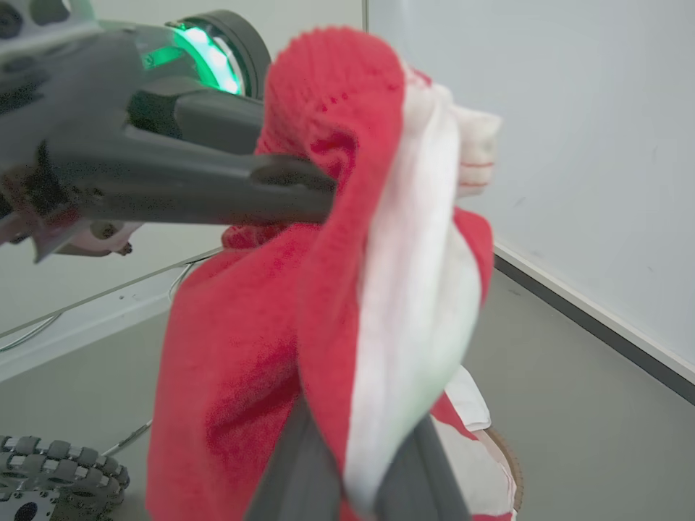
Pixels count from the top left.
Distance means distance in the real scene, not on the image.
From pixel <694, 269> to pixel <507, 218> it is 39 cm.
The range from the camera to pixel <232, 60> is 13 cm.
Measured point to point, pixel <232, 60> and pixel <531, 442> are 67 cm apart.
Comparing how far pixel <507, 218> and pixel <113, 79> are from the camera, the nearer is pixel <113, 79>.
The distance separating pixel <113, 79> and pixel <562, 247> is roughly 82 cm.
Of pixel <101, 85> and pixel <531, 442>, the camera is closer to pixel <101, 85>.
From the lens, pixel <562, 247> is about 73 cm away.
The range from the camera to pixel <694, 269> is 51 cm.
